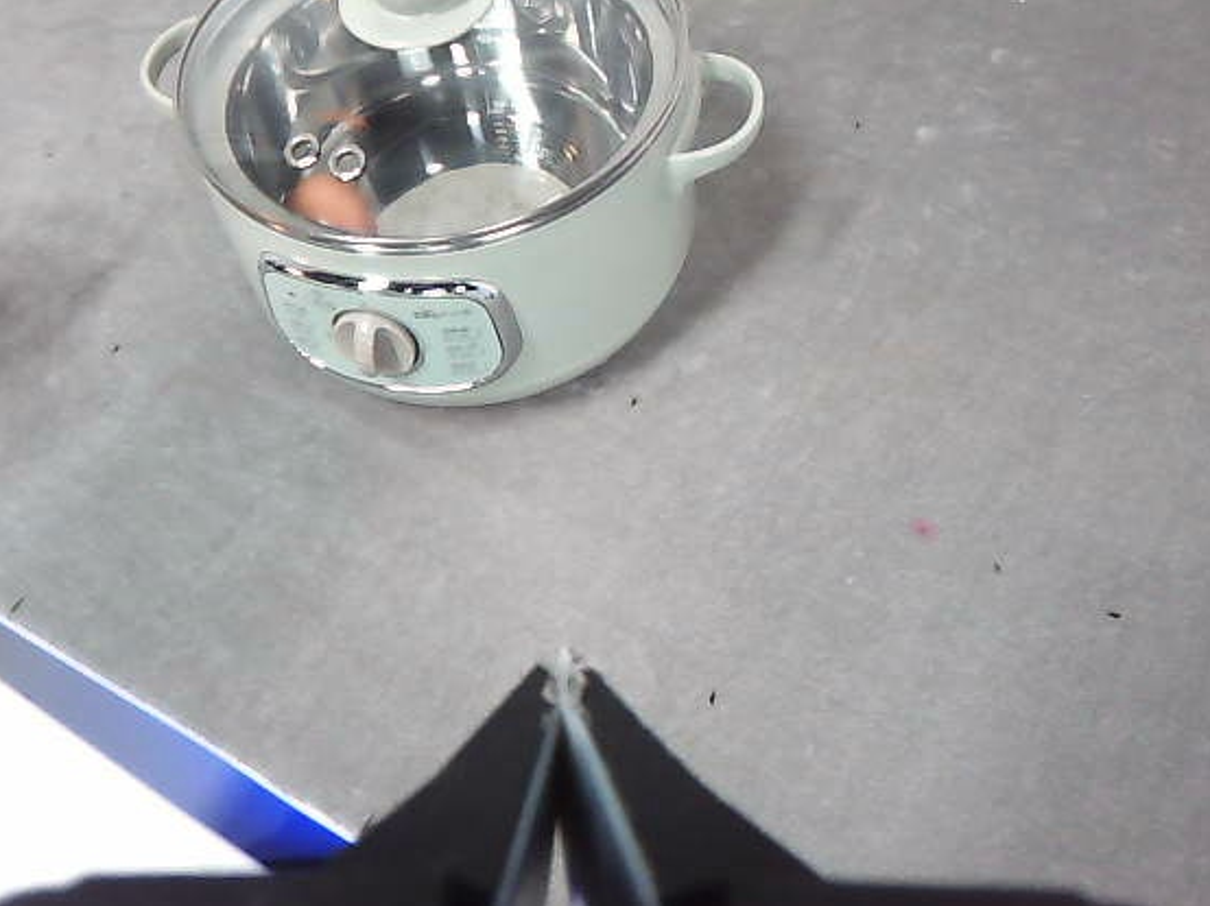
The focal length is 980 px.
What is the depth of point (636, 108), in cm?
46.8
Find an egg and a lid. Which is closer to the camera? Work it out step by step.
Egg: pixel (333, 204), depth: about 50.6 cm
Lid: pixel (464, 140), depth: about 55.8 cm
Compare the depths: 50.6 < 55.8
Closer: egg
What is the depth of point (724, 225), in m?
0.568
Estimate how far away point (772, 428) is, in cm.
50.5
